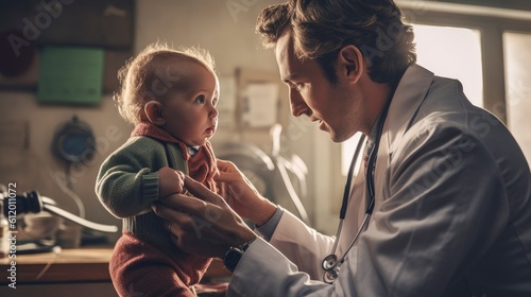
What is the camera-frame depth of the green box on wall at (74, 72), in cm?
203.5
